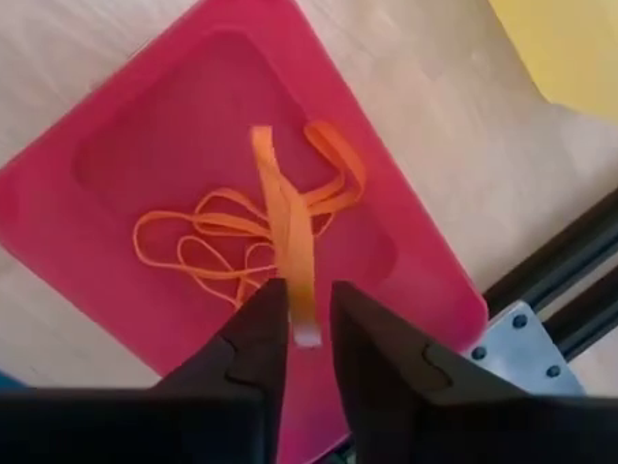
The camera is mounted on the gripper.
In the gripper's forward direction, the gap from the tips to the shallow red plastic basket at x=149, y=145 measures 4.5in.
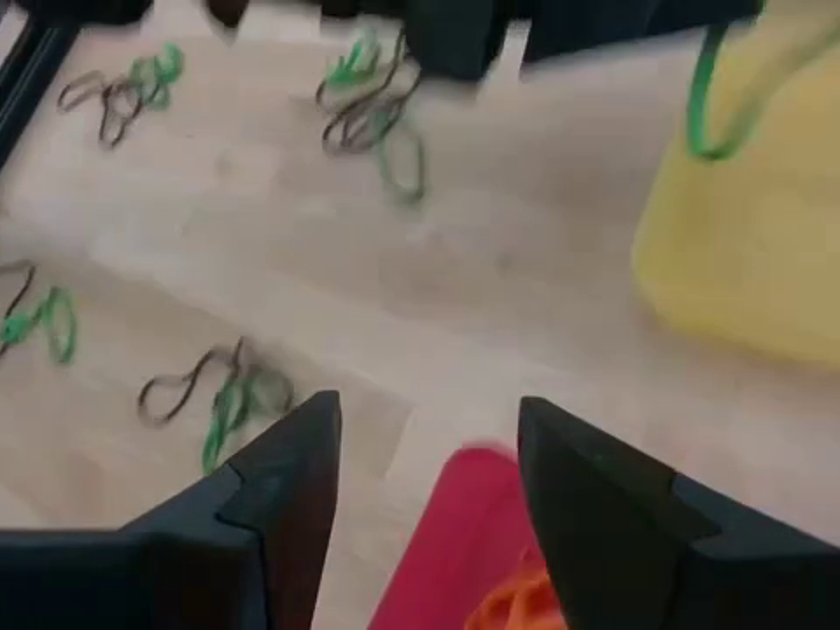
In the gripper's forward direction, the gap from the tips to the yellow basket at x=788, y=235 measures 7.1in.
